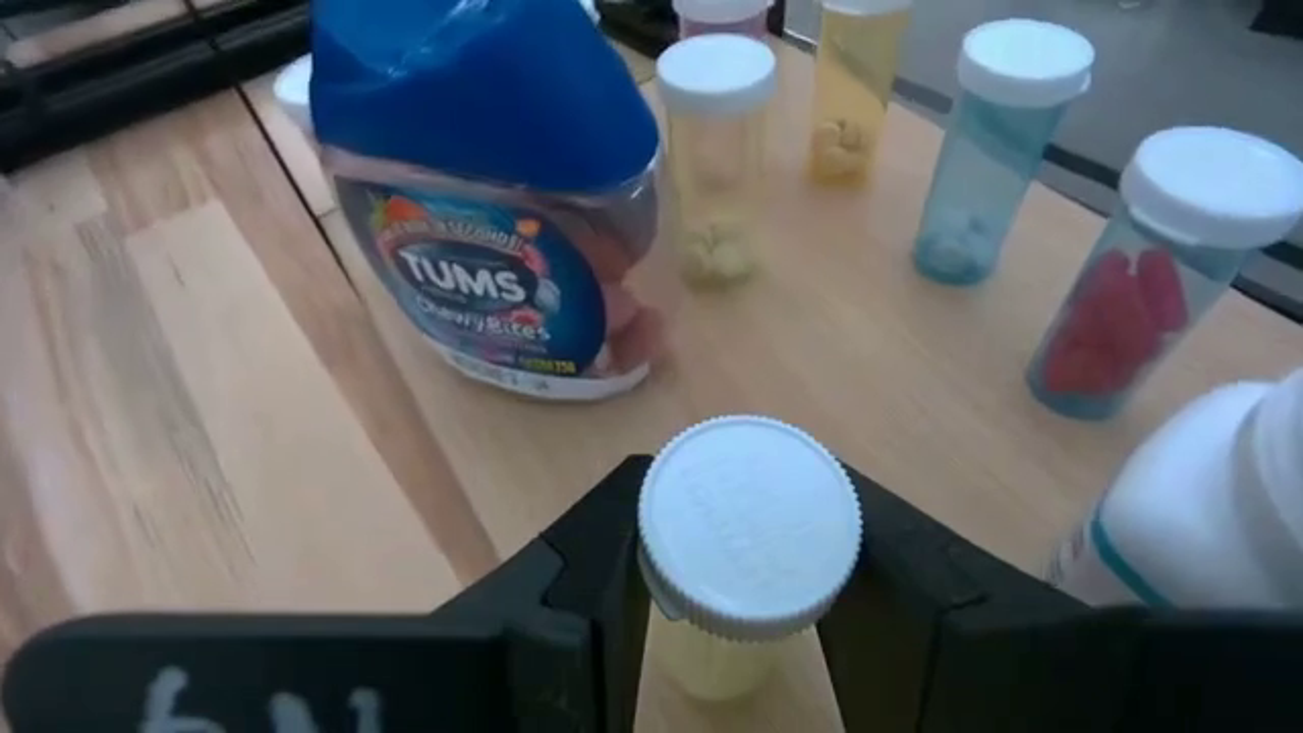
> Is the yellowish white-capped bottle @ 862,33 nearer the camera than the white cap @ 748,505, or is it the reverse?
The white cap
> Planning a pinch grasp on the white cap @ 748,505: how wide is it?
2.6 cm
